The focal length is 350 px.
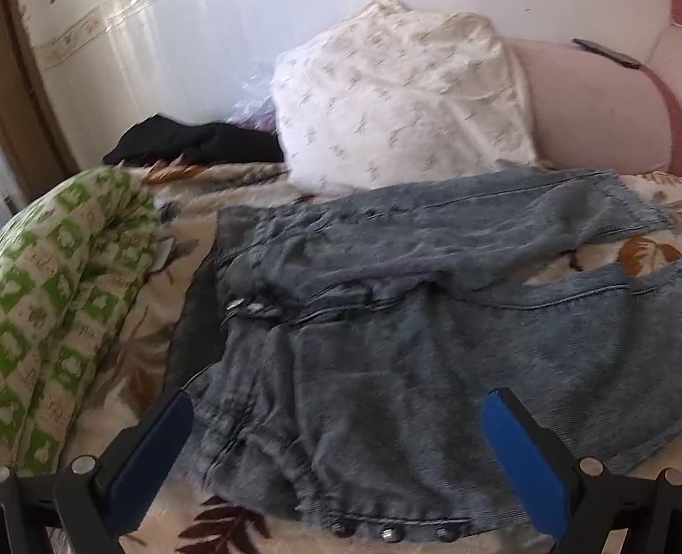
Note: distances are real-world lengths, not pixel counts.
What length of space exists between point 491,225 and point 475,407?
205 mm

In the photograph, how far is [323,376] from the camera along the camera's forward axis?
0.23 meters

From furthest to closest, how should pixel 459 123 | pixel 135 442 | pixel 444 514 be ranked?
pixel 459 123 → pixel 444 514 → pixel 135 442

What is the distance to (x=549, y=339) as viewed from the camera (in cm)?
22.4

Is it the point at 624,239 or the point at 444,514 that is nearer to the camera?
the point at 444,514

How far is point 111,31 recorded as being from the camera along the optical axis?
0.65 metres

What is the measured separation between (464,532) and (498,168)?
43.0 cm

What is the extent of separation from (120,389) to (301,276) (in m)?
0.20

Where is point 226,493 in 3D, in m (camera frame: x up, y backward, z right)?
(-0.143, -0.190, -0.076)

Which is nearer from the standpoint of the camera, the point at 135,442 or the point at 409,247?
the point at 135,442

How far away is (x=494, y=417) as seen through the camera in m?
0.10

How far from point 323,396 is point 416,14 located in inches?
22.47

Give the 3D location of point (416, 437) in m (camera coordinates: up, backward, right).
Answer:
(-0.102, -0.203, 0.049)

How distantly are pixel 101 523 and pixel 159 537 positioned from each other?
0.21 m

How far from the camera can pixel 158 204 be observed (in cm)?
52.8

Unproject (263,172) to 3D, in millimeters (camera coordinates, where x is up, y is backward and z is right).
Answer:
(173, -548, -127)

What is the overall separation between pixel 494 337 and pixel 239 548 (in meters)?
0.24

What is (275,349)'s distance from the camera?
9.75 inches

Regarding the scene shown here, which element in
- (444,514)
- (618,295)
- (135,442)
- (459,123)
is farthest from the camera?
(459,123)

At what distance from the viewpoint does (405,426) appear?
0.21 m

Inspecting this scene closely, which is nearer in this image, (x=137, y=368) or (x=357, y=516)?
(x=357, y=516)

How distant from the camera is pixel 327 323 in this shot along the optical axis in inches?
10.33

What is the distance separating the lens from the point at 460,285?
276mm
